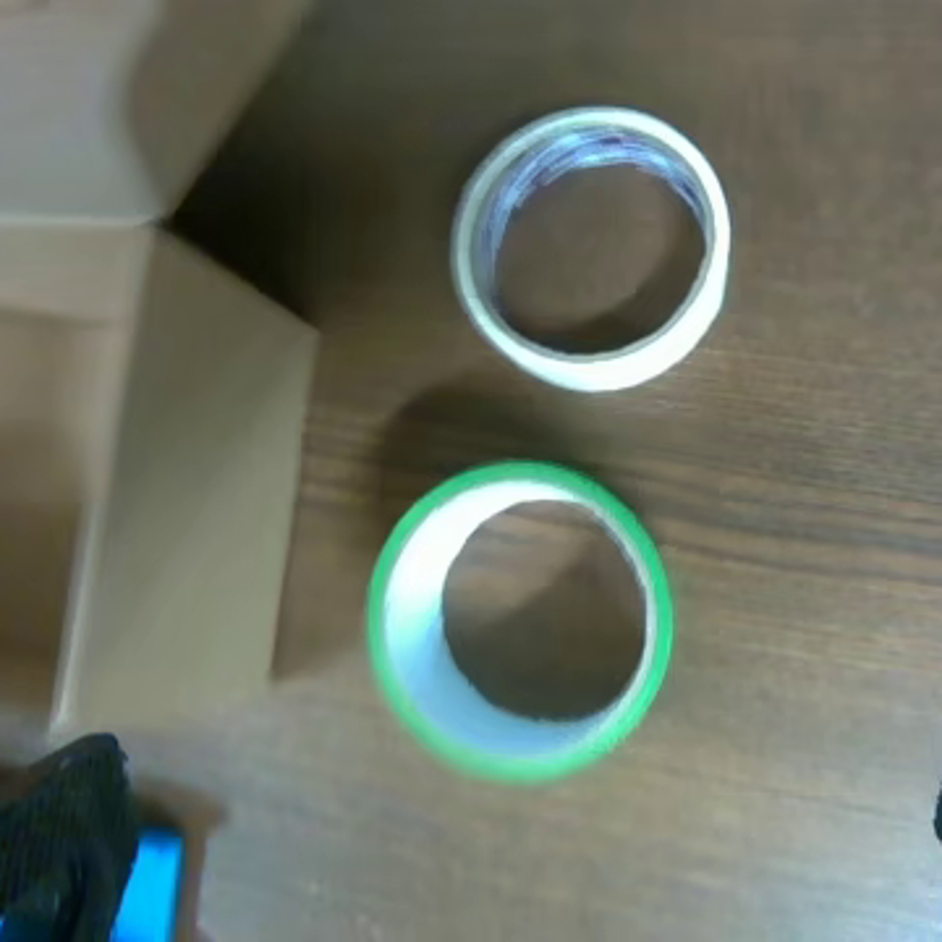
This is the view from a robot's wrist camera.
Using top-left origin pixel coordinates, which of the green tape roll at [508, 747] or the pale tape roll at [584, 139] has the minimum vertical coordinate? the pale tape roll
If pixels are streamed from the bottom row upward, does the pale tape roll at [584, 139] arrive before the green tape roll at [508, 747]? no
